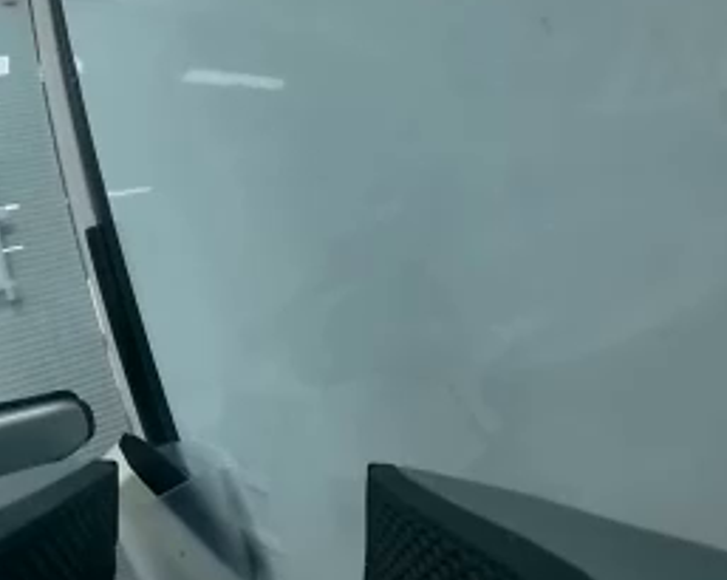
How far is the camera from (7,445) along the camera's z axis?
5.17 inches

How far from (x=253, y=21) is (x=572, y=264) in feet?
0.43

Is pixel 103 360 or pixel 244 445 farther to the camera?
pixel 103 360

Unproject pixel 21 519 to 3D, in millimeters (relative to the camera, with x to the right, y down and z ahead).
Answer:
(-53, 40, 51)

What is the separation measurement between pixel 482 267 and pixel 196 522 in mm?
203

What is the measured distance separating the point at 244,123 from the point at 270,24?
0.04 m

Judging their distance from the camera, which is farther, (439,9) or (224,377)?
(224,377)

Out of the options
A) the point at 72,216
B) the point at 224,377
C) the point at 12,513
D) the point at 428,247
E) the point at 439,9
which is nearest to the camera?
the point at 12,513

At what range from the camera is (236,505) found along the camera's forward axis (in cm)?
23.1

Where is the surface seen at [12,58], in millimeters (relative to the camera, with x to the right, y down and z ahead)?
(-1103, -781, 974)

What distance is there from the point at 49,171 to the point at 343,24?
1.35 meters

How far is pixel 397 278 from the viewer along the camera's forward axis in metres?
0.13

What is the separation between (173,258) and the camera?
0.714ft

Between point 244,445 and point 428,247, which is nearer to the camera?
point 428,247

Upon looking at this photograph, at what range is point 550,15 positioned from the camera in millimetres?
85

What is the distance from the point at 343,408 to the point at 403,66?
118 millimetres

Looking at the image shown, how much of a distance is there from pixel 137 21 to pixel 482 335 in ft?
0.74

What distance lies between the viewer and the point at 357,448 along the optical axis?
0.16 m

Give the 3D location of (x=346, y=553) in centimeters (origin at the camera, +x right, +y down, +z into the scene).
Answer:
(-0.3, 12.0, 18.2)

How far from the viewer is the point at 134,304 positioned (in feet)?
0.89

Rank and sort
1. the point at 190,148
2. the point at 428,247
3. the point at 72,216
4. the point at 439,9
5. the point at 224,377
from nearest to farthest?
the point at 439,9, the point at 428,247, the point at 190,148, the point at 224,377, the point at 72,216

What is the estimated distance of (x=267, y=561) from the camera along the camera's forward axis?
0.773 ft

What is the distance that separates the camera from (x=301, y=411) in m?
0.18
